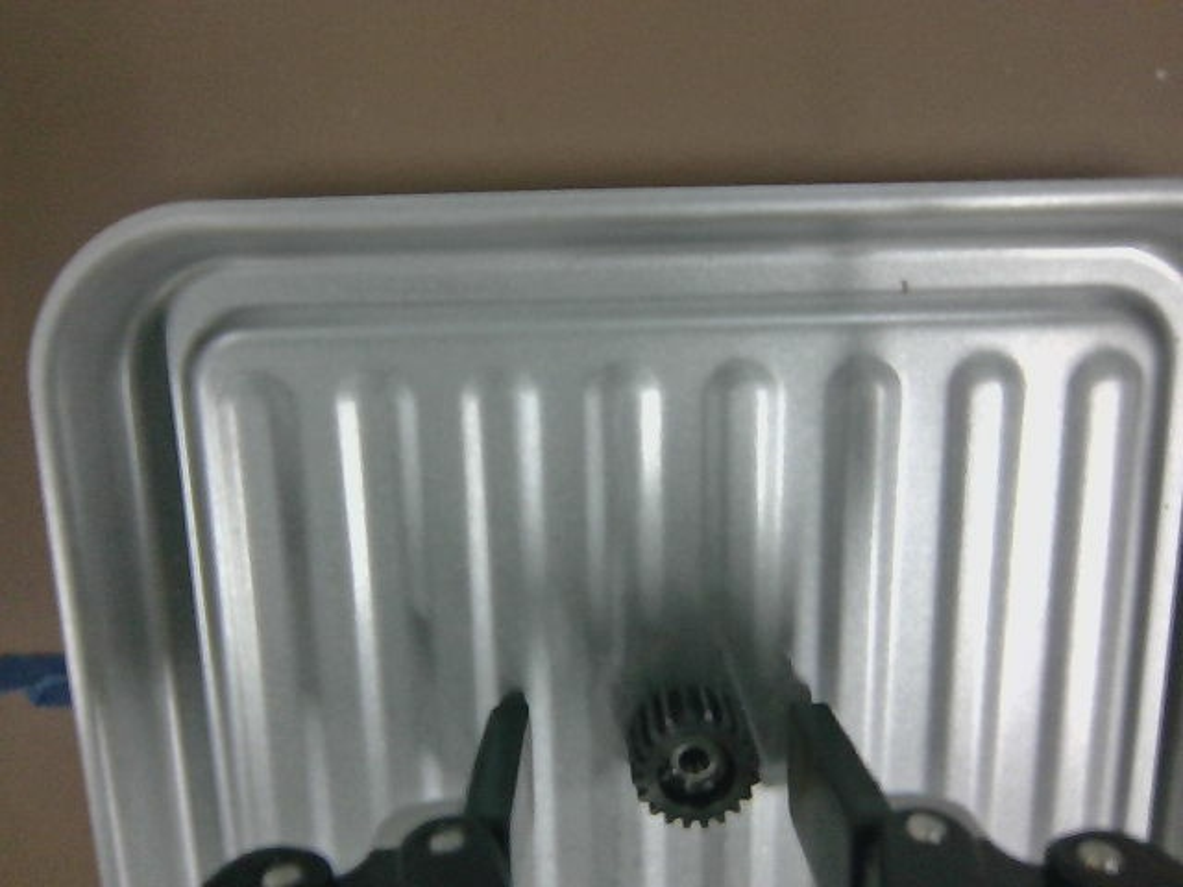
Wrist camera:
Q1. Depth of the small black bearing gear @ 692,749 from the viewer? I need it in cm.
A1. 14.7cm

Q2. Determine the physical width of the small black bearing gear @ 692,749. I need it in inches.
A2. 0.8in

